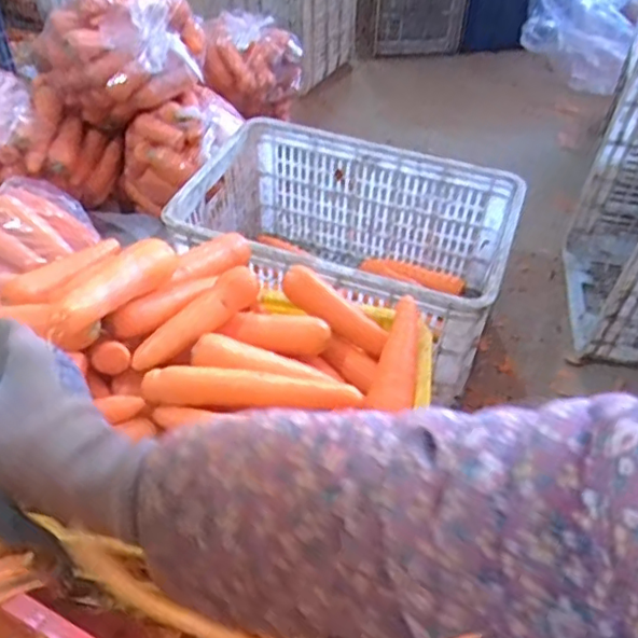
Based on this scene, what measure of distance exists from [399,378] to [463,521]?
485mm

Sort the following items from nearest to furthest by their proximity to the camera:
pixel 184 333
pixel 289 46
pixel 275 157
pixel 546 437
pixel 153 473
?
pixel 546 437, pixel 153 473, pixel 184 333, pixel 275 157, pixel 289 46

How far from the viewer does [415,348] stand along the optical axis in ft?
2.492

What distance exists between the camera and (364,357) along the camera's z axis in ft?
2.659

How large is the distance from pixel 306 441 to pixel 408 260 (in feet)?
3.649

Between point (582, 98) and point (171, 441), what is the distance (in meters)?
2.194

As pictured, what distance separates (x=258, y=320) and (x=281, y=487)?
0.507 metres

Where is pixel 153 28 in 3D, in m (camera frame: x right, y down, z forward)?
(-0.354, -0.621, 1.360)

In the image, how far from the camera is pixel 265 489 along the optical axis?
272 mm

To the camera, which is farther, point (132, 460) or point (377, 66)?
point (377, 66)

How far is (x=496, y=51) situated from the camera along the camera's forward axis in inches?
101.77

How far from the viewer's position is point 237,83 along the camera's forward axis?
5.279 ft

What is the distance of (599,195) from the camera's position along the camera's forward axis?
4.451ft

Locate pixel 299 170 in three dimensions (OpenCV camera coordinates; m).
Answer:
(-0.042, -0.312, 1.341)

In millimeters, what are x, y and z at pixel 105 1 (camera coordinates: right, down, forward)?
(-463, -687, 1377)

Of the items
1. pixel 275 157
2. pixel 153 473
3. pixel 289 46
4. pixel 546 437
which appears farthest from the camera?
pixel 289 46

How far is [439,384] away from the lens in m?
1.059

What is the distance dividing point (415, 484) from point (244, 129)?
115.7cm

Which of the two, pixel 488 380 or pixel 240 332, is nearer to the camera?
pixel 240 332

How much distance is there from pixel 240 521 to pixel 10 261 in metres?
0.962

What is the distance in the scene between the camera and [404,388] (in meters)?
0.731

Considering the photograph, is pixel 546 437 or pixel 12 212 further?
pixel 12 212

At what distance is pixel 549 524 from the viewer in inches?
9.41
